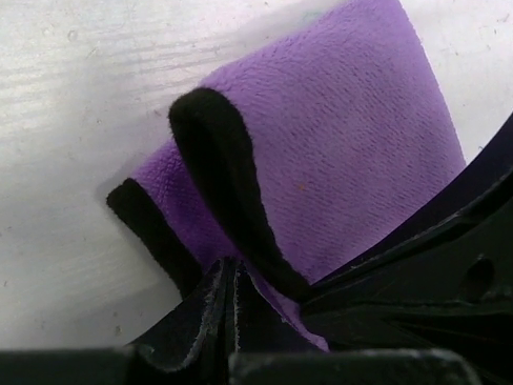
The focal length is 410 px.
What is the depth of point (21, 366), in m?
0.033
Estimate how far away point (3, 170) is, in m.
0.120
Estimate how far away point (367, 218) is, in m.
0.168
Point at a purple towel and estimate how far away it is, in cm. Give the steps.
Pixel: (316, 140)
Opposite edges: (178, 284), (414, 33)
Size in the image = √((414 - 178)² + (284 - 33)²) = 345 px
True size ≈ 13.8 cm
Depth = focal length × true size / size in the image = 410 × 13.8 / 345 = 16.4 cm
